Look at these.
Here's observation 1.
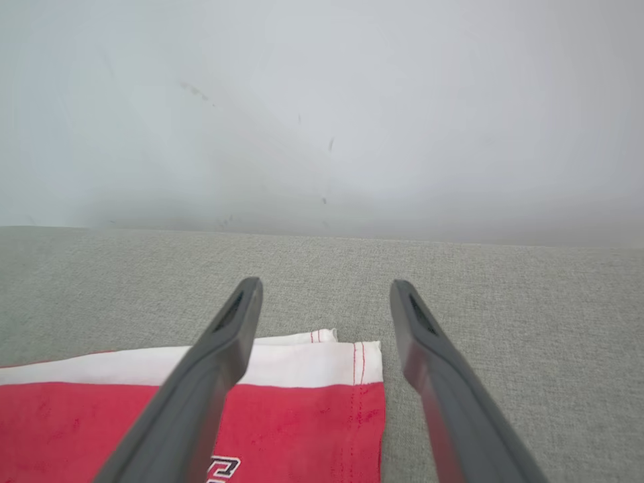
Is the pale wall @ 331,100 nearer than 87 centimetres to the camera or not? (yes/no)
yes
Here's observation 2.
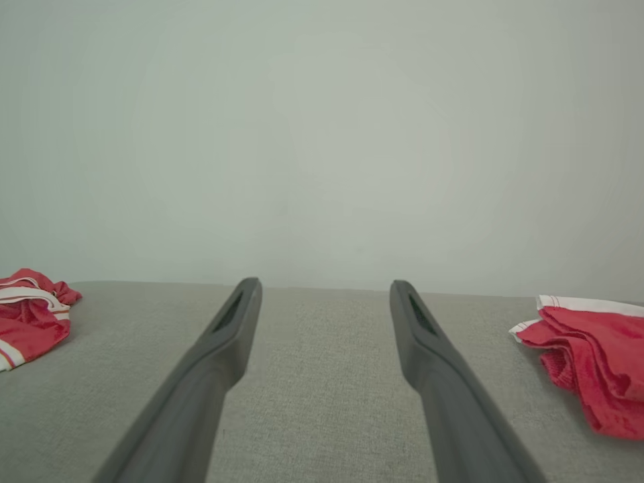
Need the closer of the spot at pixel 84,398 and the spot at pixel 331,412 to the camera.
spot at pixel 331,412
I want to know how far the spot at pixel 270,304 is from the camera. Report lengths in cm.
44.1
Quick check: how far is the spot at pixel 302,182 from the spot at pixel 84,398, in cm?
48.6
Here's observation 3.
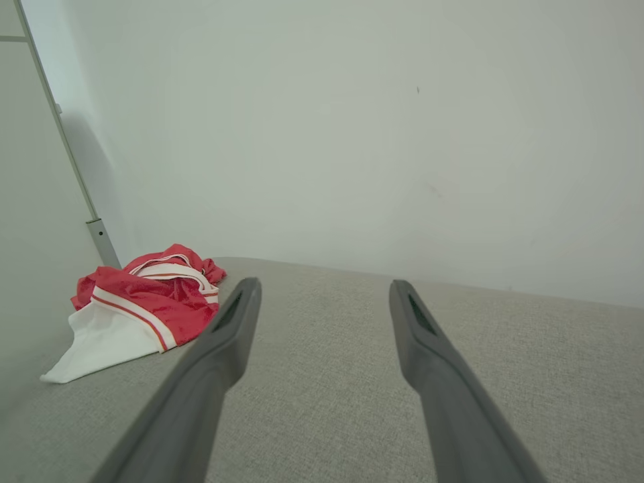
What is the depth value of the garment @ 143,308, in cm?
37.0
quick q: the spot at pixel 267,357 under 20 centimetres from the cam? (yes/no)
no
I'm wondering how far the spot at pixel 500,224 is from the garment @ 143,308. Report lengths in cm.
52.9
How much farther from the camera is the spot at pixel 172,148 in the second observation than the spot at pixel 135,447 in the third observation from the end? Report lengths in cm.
65.4
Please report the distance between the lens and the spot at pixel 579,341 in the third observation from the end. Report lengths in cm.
17.2
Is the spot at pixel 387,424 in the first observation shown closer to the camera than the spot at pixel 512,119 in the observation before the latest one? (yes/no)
yes
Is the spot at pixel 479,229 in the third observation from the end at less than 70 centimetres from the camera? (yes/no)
yes
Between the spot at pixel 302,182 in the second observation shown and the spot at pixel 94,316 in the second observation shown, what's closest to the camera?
spot at pixel 94,316 in the second observation shown
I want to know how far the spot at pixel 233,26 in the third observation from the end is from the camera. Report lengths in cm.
35.2
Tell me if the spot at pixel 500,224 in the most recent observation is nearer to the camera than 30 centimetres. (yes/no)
no
